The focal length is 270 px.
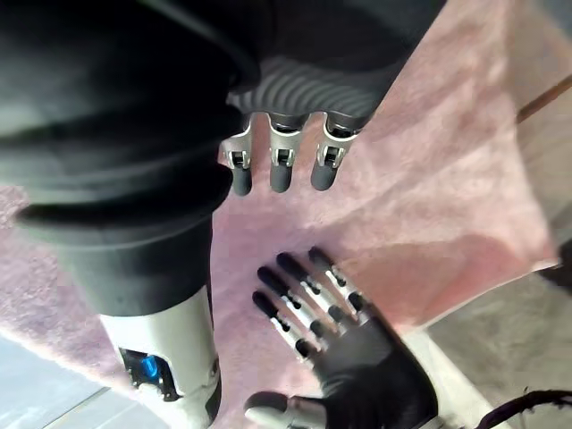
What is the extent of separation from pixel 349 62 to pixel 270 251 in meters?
0.180

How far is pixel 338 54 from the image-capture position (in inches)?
2.51

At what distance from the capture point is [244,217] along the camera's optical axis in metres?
0.212

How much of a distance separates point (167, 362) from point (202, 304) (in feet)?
0.060

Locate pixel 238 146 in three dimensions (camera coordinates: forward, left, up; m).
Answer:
(0.143, 0.021, 0.043)

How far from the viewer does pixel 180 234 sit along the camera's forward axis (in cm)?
6.1

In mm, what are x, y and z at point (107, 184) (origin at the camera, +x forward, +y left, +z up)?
(49, 31, 8)

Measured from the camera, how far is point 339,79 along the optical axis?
7.2 cm

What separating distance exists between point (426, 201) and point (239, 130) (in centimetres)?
25.1

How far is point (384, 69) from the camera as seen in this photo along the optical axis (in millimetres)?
70

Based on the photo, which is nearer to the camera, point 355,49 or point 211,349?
point 355,49

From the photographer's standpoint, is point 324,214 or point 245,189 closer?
point 245,189

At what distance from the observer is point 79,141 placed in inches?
1.72

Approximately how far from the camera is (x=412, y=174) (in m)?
0.243

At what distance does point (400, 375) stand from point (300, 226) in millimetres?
145

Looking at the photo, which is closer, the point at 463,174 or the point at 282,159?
the point at 282,159

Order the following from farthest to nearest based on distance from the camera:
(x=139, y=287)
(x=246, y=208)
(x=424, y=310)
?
(x=424, y=310), (x=246, y=208), (x=139, y=287)

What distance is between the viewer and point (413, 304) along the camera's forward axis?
0.314 meters

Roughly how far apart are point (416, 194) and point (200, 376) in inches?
9.58

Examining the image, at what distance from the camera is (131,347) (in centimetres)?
7.3

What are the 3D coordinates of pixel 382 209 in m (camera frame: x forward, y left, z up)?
(0.252, -0.100, 0.016)

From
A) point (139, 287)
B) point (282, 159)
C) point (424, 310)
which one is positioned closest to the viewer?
point (139, 287)

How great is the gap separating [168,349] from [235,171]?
108mm
